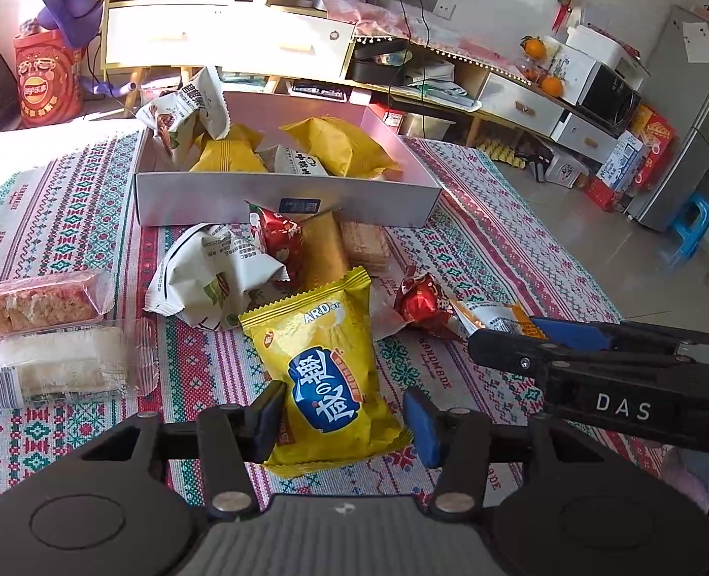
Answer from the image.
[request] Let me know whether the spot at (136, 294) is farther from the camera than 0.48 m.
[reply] no
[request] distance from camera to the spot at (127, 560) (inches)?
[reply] 1.5 in
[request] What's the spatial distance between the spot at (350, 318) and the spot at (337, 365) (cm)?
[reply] 2.0 cm
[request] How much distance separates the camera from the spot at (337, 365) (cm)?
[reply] 13.3 cm
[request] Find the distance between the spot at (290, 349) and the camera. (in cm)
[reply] 13.8 cm
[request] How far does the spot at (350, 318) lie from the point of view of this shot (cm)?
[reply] 14.4 cm
